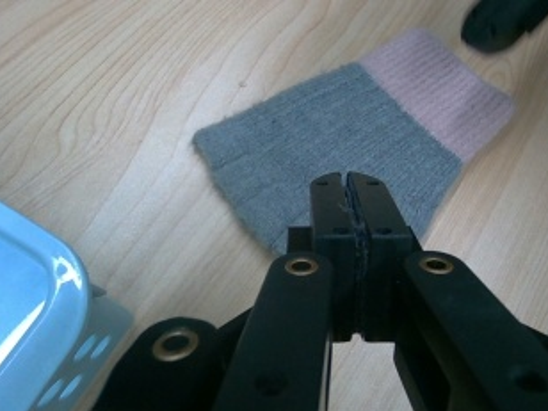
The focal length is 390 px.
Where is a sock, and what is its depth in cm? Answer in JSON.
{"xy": [392, 118], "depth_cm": 22.0}
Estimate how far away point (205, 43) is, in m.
0.218
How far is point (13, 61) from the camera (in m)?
0.196
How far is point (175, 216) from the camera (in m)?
0.180
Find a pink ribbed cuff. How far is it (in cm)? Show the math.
Pixel: (458, 107)
Opposite edges: (389, 42), (491, 136)
Apparent span = sqrt((491 - 389)^2 + (136 - 42)^2) = 139 px
Real span ≈ 8.5 cm
Depth = focal length * real span / apparent span = 390 * 8.5 / 139 = 23.8 cm
